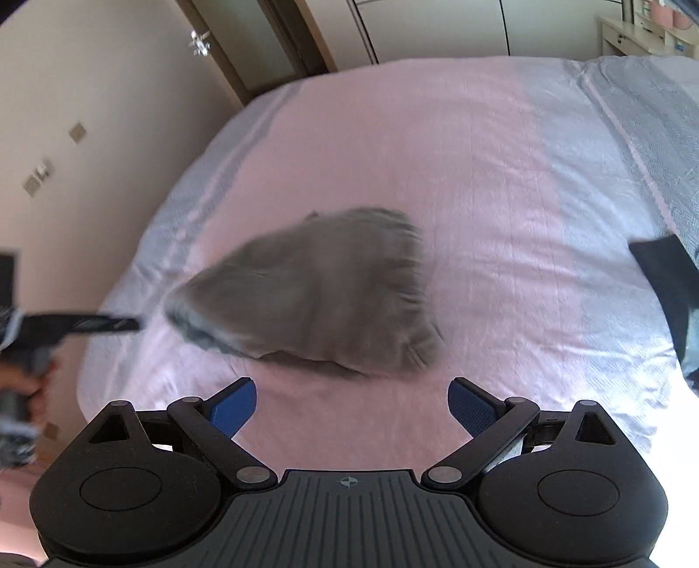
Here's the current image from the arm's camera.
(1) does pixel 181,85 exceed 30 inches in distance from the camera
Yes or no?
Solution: Yes
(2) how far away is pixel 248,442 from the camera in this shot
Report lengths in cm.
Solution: Roughly 46.2 centimetres
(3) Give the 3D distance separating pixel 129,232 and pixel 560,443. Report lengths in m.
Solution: Roughly 1.993 metres
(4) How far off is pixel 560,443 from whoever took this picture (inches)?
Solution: Roughly 2.4 inches
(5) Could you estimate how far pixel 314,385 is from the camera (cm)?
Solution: Roughly 46.6 centimetres
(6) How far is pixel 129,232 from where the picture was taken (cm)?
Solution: Roughly 150.5 centimetres
